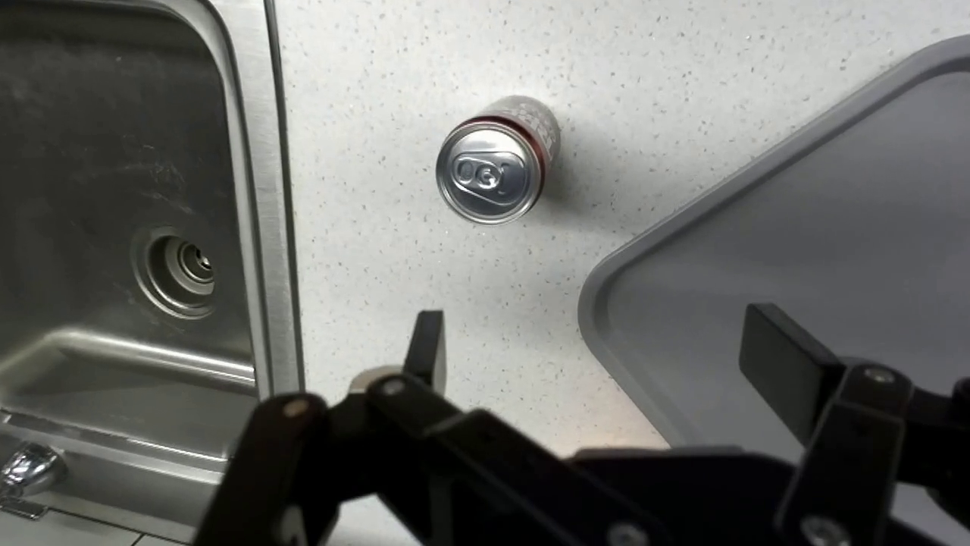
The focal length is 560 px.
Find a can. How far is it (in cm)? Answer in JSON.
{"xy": [500, 149], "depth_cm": 27.4}
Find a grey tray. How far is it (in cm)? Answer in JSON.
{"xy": [827, 233], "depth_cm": 35.7}
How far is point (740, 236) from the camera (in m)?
0.368
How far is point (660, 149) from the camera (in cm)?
35.9
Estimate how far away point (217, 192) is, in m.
0.580
